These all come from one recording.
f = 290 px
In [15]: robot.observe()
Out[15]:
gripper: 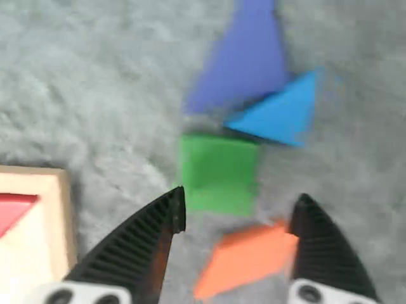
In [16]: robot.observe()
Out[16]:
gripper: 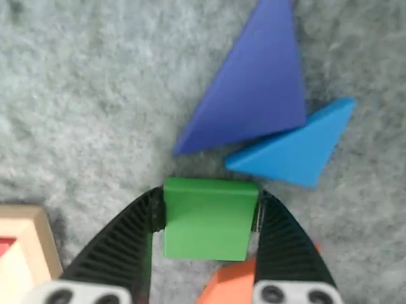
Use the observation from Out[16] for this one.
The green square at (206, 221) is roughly 1.4 in across.
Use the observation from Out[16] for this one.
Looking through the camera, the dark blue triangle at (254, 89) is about 3.6 in away.
